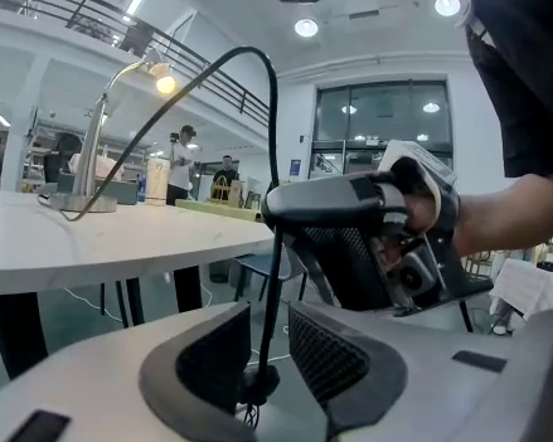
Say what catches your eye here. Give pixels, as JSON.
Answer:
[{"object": "desk lamp", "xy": [91, 154]}, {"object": "white table", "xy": [18, 248]}]

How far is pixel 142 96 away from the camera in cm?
237.9

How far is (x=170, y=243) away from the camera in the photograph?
0.187m

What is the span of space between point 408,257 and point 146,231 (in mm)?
287

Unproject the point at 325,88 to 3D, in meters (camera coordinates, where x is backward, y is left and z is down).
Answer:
(-4.720, -1.434, -3.787)

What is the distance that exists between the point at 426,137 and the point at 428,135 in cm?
9.2

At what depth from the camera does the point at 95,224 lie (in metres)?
0.199

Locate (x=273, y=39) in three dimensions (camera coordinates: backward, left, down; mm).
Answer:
(-3894, 36, -4835)

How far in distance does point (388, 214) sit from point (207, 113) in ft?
13.120

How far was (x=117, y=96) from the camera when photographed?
91.18 inches

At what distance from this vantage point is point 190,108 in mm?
2949

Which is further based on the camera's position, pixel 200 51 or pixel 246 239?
pixel 200 51

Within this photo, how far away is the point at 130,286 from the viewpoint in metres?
0.566

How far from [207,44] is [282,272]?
15.797ft

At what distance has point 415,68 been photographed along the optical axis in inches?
126.09

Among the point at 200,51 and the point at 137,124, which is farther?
the point at 137,124

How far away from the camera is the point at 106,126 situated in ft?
11.171

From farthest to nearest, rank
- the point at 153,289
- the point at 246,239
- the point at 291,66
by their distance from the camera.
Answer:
the point at 291,66 > the point at 153,289 > the point at 246,239
